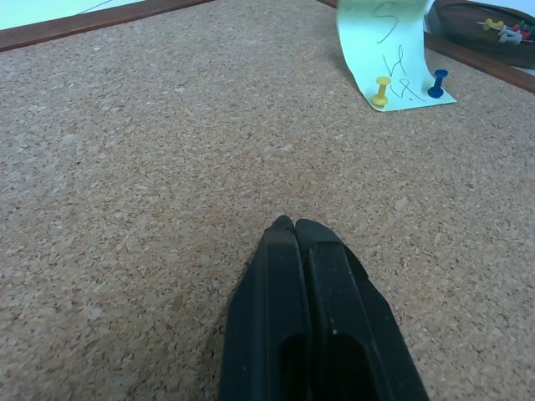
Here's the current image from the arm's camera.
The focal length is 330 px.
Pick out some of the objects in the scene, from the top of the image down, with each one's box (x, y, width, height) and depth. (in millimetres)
1. light green paper note: [338, 0, 118, 111], 184 mm
2. cork board: [0, 0, 535, 400], 122 mm
3. yellow push pin: [482, 18, 22, 12], 264 mm
4. white push pin: [499, 33, 23, 12], 248 mm
5. blue push pin: [427, 69, 21, 30], 172 mm
6. yellow push pin: [371, 77, 20, 30], 161 mm

